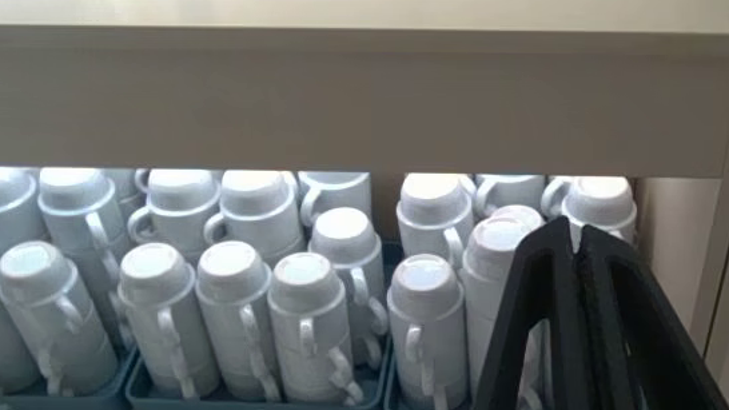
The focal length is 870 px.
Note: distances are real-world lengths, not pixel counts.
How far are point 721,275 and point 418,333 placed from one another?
1.022 feet

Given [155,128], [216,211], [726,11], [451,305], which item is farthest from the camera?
[216,211]

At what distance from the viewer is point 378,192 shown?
0.977 m

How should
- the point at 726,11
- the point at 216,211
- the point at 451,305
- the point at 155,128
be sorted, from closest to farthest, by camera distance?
the point at 726,11, the point at 155,128, the point at 451,305, the point at 216,211

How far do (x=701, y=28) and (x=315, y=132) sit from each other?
23.9 cm

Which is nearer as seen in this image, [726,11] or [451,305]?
[726,11]

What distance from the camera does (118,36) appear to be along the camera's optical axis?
0.538 metres

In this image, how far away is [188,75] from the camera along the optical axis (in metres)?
0.548

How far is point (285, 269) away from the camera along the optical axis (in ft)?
2.804

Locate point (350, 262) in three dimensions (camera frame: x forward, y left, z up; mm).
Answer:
(888, 12, -58)

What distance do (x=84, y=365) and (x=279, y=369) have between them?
20.5cm

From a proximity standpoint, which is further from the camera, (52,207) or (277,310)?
(52,207)

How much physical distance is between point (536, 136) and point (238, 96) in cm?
18.2

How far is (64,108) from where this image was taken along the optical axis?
22.76 inches

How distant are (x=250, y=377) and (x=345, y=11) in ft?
1.599

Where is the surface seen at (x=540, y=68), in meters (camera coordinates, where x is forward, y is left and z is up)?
(0.508, -0.103, 0.079)

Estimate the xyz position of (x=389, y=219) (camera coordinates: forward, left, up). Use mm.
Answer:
(986, -30, -17)

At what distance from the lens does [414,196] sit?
0.857 m

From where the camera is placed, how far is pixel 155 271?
2.858 feet

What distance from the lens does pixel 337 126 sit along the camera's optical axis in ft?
1.817

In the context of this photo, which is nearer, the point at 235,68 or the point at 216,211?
the point at 235,68

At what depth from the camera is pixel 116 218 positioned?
934 mm

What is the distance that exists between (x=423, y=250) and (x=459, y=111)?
1.131 ft
